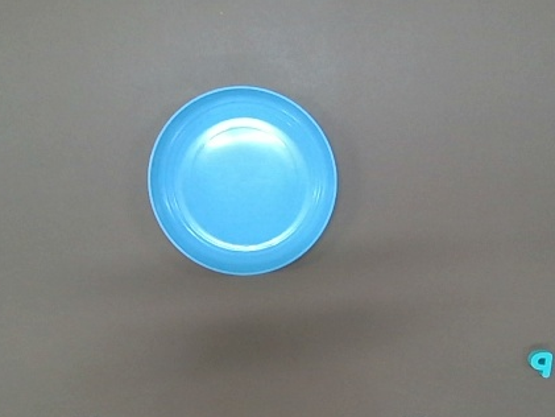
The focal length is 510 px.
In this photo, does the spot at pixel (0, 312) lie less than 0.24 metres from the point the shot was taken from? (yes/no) no
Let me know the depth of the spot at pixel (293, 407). about 0.591 metres
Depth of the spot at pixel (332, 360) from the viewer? about 0.585 metres
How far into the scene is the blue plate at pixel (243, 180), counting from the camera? about 0.556 metres
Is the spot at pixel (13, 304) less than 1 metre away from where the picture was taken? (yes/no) yes
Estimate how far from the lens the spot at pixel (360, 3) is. about 0.541 metres
